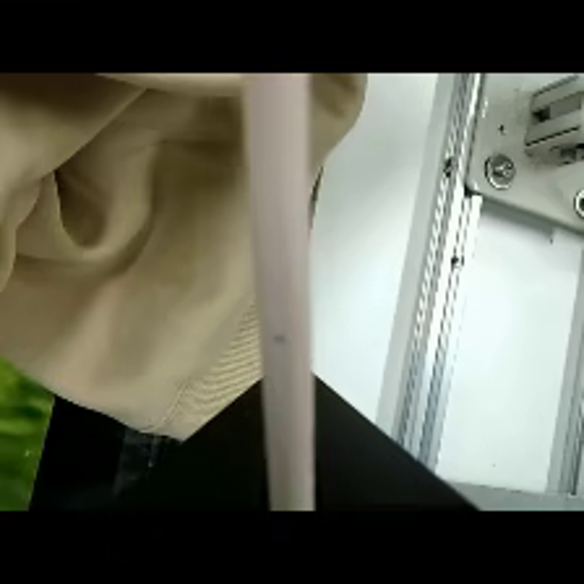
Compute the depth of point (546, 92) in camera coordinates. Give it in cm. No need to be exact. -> 35
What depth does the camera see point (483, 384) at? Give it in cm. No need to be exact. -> 37
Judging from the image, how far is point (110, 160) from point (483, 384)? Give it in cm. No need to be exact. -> 25
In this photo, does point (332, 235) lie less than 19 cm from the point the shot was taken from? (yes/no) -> no
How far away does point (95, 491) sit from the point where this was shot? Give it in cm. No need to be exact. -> 30
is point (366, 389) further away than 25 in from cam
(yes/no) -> no
